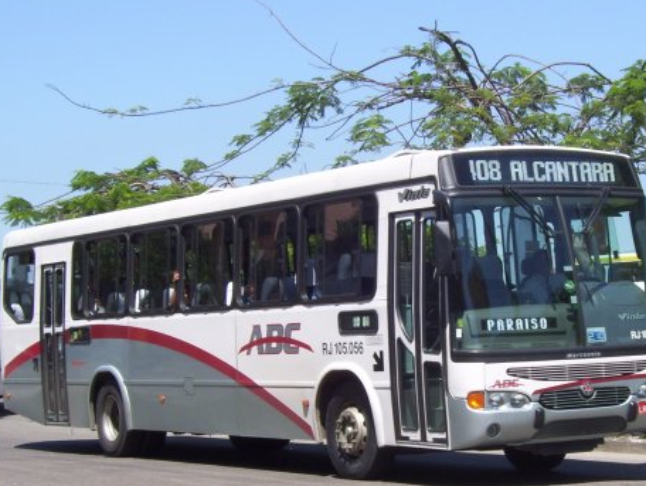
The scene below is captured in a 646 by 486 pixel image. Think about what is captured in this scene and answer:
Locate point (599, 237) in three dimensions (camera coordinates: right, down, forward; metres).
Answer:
(2.47, -0.05, 12.99)

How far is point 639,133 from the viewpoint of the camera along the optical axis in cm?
2163

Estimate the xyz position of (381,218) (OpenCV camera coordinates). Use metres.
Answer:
(0.54, -0.22, 13.44)

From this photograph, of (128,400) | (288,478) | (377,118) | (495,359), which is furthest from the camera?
(377,118)

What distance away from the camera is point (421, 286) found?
1281 centimetres

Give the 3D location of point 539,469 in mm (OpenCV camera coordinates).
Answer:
(2105, 2208, 14210)

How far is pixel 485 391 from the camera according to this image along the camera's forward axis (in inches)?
481

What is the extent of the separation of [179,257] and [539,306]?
5519 millimetres

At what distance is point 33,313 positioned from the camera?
19883 mm

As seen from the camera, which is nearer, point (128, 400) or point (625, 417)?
point (625, 417)

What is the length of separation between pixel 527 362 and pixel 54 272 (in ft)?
29.3

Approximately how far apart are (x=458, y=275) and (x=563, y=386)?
131 centimetres

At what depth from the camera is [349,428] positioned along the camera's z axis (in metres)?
13.8

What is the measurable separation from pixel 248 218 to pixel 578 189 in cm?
393

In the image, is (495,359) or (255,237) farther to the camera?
(255,237)

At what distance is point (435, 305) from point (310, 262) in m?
2.12

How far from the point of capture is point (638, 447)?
16.9m

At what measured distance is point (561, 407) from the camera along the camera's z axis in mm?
12458

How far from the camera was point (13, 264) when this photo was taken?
20581mm

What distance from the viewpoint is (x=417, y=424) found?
12.9 metres

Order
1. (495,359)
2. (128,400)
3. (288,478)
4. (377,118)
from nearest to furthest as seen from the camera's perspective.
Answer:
(495,359) < (288,478) < (128,400) < (377,118)

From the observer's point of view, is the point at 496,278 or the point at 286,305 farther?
the point at 286,305

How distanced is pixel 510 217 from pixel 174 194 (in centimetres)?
1618
